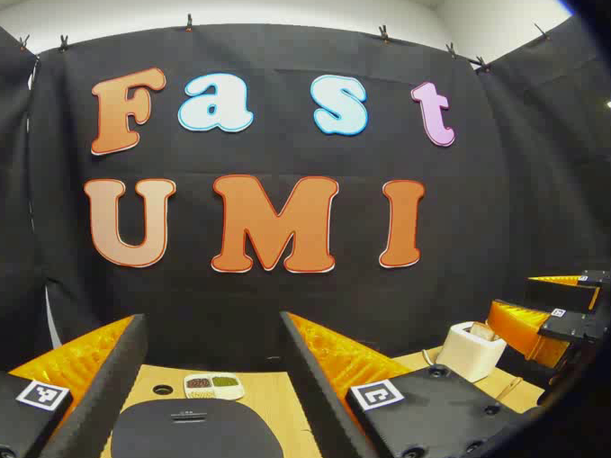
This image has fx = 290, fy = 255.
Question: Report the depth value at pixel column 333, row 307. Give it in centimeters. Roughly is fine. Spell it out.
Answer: Eighty-seven centimetres

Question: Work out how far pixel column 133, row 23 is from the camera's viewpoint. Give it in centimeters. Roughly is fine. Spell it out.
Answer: Seventy-nine centimetres

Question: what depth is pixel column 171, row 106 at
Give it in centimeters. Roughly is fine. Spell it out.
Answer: Eighty centimetres

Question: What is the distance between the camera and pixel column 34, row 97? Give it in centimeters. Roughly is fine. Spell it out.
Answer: Sixty-six centimetres

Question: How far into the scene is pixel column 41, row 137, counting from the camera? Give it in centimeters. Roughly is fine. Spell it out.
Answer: Seventy centimetres

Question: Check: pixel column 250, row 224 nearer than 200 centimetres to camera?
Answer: Yes

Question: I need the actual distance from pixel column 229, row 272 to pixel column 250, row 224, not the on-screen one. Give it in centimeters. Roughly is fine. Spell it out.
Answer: Eighteen centimetres

